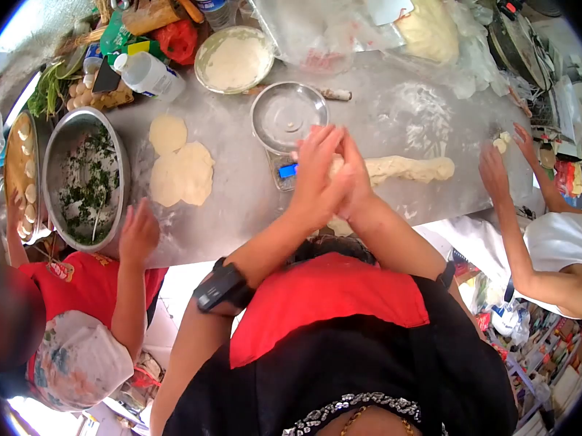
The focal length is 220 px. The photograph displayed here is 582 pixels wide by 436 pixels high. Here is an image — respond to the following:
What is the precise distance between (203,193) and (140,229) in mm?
176

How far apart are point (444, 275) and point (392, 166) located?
0.30 m

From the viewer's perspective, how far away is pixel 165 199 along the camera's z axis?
0.49 m

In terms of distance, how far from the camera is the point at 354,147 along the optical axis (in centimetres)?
27.7

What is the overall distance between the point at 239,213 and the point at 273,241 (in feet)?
0.89

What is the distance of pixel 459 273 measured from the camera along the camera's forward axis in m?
1.44

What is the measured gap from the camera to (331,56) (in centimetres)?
42.0

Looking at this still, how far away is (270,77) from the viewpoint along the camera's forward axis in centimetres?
43.7

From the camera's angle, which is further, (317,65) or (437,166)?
(437,166)

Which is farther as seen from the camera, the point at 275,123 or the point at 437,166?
the point at 437,166

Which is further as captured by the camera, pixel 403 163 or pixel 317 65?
pixel 403 163

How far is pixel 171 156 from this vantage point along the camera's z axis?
0.48 meters

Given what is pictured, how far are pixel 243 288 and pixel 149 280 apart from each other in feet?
1.85

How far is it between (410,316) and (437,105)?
1.982 ft

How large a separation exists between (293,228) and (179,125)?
40.6cm

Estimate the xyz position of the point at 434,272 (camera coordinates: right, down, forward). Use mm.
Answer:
(208, 78, 268)

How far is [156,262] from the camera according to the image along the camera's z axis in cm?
54.6

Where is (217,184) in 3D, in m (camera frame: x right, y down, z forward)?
(-0.172, -0.079, 0.503)

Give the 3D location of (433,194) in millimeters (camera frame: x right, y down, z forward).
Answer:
(409, -68, 546)

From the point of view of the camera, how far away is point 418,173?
494mm

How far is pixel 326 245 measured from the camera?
0.44 m
